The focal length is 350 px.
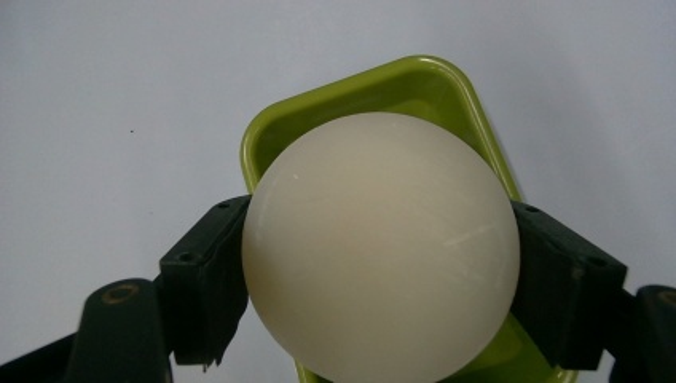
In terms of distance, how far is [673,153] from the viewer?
0.146 m

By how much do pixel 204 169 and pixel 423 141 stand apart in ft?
0.425

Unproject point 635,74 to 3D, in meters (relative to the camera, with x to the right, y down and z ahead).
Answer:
(0.133, -0.053, 0.153)

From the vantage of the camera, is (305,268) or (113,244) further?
(113,244)

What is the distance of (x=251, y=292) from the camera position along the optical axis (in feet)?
0.259

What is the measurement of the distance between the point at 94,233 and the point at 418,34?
0.625 feet

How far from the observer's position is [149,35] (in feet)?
0.628

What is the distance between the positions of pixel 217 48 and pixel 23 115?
0.118 metres

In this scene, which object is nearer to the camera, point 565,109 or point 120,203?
point 565,109

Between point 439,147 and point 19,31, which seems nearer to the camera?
point 439,147

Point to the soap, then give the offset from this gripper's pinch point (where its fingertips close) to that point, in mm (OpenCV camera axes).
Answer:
(381, 243), offset (0, 2, -42)

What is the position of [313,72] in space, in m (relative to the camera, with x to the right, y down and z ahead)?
(-0.012, -0.060, 0.174)

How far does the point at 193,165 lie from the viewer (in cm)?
17.3

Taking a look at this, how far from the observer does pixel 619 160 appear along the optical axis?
0.485ft

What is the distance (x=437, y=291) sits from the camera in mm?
70

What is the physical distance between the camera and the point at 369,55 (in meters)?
0.172

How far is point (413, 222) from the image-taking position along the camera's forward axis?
70 mm

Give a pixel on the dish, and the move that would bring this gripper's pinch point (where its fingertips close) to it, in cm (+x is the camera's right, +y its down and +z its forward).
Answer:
(375,85), offset (0.6, -4.9, 1.8)

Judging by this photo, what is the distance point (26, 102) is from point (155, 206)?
10.5 cm
